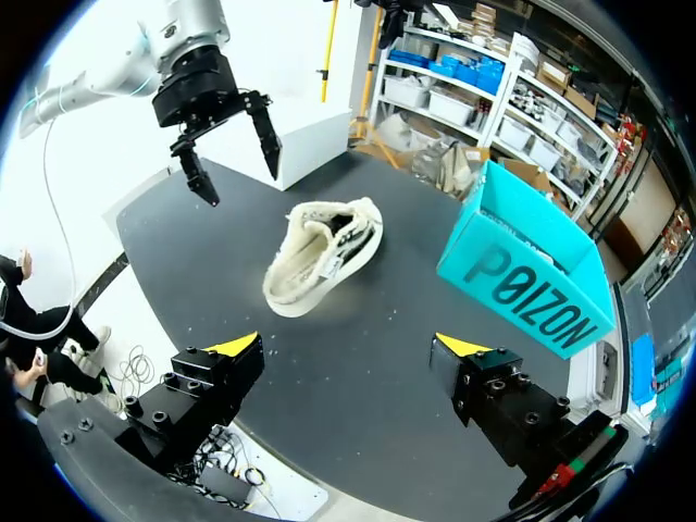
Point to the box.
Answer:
(533,266)

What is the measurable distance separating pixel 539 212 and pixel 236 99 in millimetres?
652

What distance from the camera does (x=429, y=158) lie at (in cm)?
165.4

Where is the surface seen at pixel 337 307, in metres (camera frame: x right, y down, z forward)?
(-0.015, 0.076, 0.344)

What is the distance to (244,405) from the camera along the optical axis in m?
0.233

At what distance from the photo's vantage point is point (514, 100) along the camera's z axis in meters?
1.195

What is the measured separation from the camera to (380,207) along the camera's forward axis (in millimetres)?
509

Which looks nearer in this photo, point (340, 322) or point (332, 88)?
point (340, 322)

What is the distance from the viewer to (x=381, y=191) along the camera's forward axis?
0.549 m

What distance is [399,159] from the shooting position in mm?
2100

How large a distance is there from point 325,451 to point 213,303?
0.893 feet

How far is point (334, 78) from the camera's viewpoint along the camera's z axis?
69.19 inches

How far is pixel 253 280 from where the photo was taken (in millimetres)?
353

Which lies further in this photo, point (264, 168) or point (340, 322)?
point (264, 168)

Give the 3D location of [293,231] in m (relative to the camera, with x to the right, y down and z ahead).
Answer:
(-0.079, -0.038, 0.327)

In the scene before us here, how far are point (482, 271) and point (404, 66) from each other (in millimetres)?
2218

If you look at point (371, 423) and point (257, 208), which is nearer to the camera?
point (371, 423)

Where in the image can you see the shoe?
(322, 250)

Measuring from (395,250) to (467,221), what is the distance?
0.505ft
